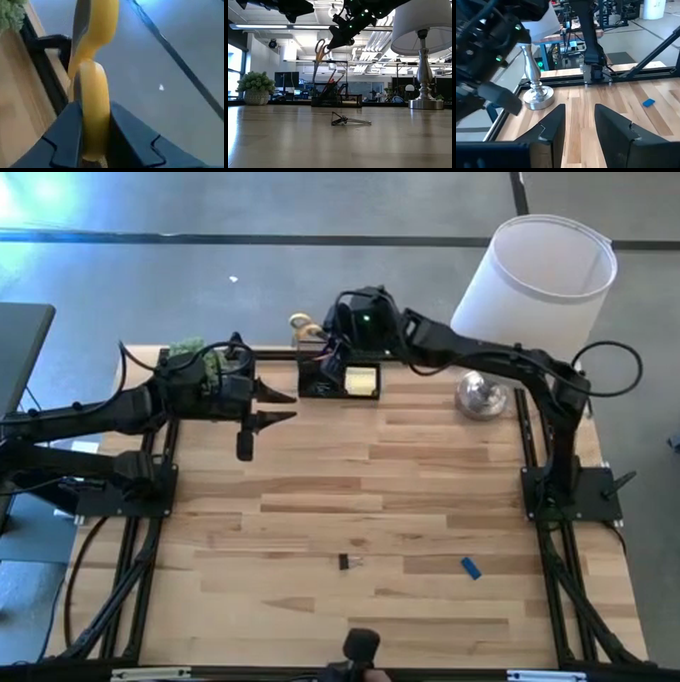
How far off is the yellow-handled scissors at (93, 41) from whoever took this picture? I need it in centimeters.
10.8 cm.
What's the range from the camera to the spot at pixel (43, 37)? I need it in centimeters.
Somewhere near 42.7 cm.
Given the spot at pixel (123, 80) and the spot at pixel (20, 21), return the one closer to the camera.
The spot at pixel (20, 21) sits closer.
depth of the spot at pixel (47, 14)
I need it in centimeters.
Estimated at 181.4 cm.
